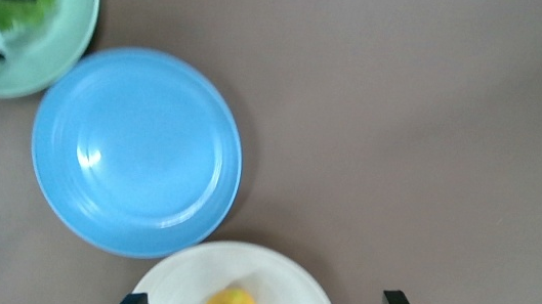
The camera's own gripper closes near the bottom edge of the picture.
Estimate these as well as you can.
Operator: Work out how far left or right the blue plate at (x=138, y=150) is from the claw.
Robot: 137mm left.
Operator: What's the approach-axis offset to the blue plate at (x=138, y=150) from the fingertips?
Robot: 230mm.
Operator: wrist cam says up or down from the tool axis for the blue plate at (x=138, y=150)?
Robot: Up.
